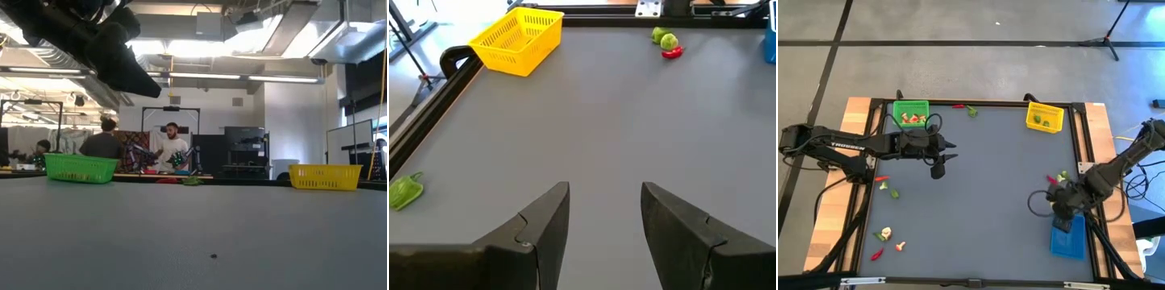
Fingertips to the green pepper seen at [401, 193], what's the distance?
about 28.9 cm

